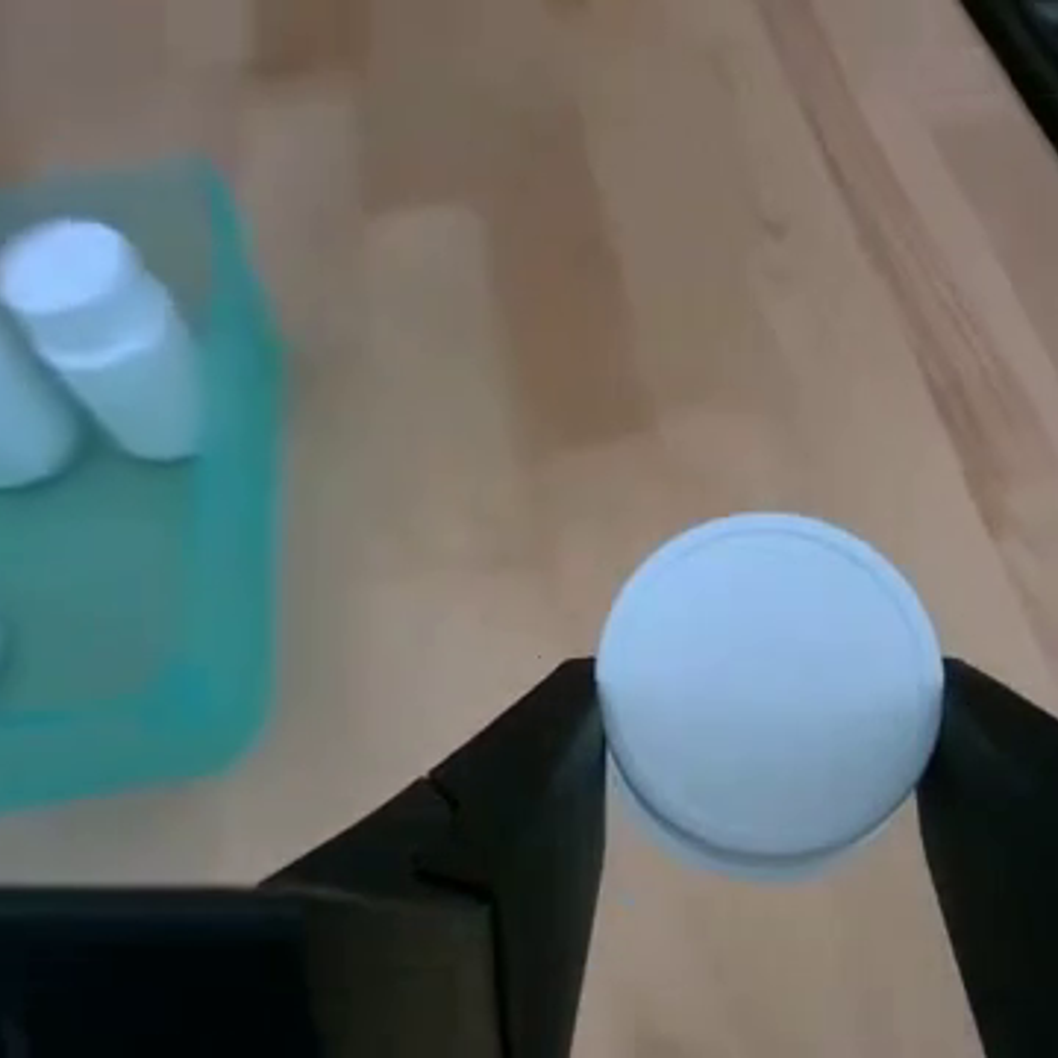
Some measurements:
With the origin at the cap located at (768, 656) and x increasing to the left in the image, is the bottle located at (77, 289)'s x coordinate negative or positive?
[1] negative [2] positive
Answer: 2
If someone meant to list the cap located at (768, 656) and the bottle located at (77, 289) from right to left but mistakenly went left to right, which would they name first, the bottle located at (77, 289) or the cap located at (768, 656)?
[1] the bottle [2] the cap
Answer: 1
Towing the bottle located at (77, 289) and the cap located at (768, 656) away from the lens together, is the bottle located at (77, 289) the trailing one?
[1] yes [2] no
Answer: 2
